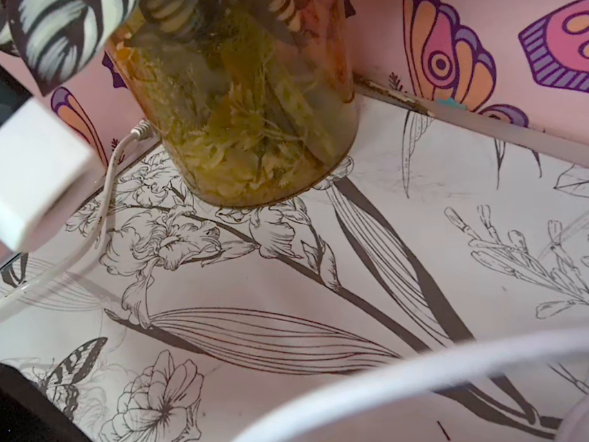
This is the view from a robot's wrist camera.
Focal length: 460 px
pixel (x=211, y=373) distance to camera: 25.1 centimeters
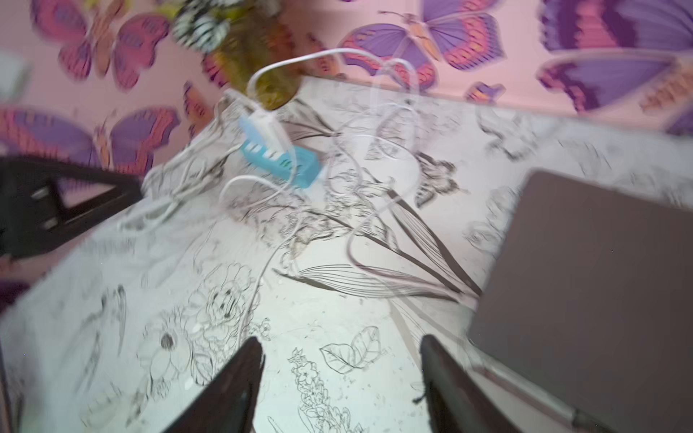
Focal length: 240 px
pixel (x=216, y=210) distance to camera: 41.9 centimeters
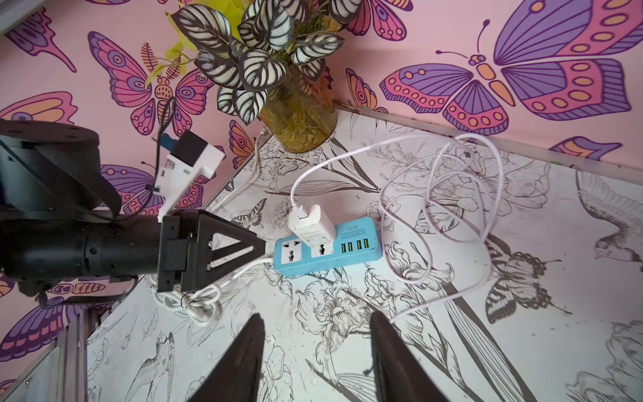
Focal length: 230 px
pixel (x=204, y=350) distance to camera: 34.9 centimeters
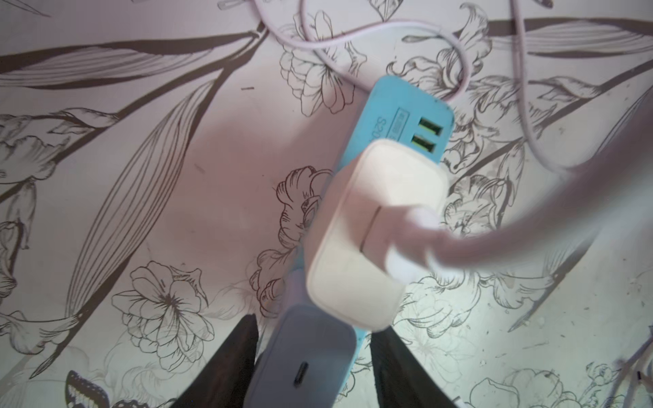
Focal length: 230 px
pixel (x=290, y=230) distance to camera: 14.6 centimeters
